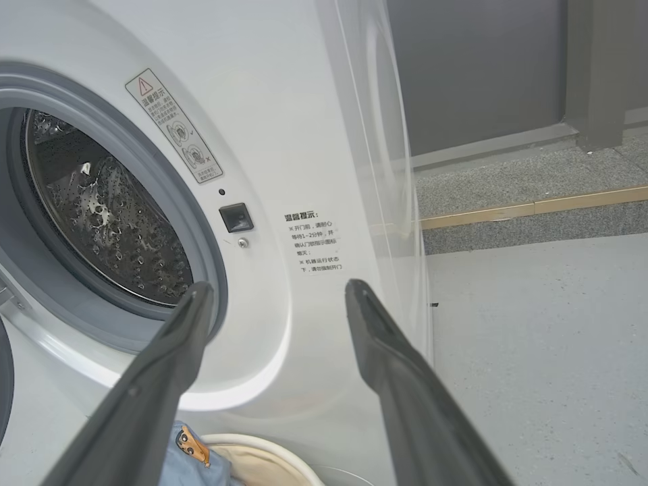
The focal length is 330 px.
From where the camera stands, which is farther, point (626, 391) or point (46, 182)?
point (626, 391)

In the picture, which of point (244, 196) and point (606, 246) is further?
point (606, 246)

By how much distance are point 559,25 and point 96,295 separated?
1291 millimetres

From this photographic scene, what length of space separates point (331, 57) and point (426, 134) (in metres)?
1.092

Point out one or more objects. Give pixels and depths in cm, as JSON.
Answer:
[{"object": "tan strip", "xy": [558, 203], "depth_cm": 84.6}]

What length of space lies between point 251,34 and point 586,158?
1.089 m

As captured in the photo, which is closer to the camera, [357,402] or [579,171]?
[357,402]

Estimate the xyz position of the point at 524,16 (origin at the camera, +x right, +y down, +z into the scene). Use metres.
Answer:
(0.548, -0.624, 0.960)

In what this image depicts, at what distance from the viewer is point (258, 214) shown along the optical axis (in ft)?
0.797

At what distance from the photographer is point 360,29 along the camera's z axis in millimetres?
245

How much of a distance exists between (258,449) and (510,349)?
0.511 metres

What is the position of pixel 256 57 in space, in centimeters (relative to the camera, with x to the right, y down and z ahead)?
(-3.6, -9.8, 16.9)

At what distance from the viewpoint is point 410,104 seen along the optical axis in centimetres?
110.4

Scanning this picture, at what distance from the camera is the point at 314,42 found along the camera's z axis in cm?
16.3

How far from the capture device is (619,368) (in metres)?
0.587

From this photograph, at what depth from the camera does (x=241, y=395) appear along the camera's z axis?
14.70 inches

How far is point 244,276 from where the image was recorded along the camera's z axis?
0.283 m

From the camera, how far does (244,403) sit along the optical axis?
1.208 ft
